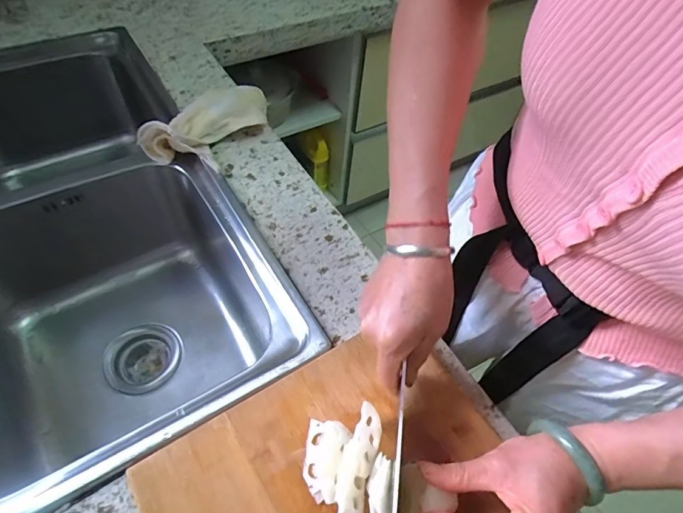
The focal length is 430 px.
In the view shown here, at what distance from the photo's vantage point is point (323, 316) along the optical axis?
48.0 centimetres

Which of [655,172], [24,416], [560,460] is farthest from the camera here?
[24,416]

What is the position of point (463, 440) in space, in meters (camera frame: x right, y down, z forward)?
(0.112, 0.169, 0.387)

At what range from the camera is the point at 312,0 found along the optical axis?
3.076 feet

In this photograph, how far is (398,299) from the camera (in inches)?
13.03

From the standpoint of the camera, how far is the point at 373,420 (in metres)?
0.382

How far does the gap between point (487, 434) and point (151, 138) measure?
555mm

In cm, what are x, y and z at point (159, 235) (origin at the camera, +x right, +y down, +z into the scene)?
(-30.2, -3.5, 71.0)

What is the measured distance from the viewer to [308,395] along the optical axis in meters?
0.403

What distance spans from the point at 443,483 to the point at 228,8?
3.081 ft

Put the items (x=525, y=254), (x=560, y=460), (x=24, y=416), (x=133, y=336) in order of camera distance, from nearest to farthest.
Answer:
(x=560, y=460)
(x=525, y=254)
(x=24, y=416)
(x=133, y=336)

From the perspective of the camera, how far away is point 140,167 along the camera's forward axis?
2.012ft

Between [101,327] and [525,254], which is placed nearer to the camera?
[525,254]

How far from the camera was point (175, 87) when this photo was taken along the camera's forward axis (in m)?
0.709

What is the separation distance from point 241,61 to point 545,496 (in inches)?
35.72

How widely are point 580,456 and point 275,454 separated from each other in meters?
0.243

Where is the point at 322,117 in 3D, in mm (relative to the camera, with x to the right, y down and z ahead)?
(-55, -389, 1202)

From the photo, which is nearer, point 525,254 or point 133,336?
point 525,254

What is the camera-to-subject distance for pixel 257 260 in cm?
52.7

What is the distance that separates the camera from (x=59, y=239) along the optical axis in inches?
24.38

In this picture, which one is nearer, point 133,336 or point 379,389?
point 379,389

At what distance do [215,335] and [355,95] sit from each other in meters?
0.774

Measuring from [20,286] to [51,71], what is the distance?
15.24 inches
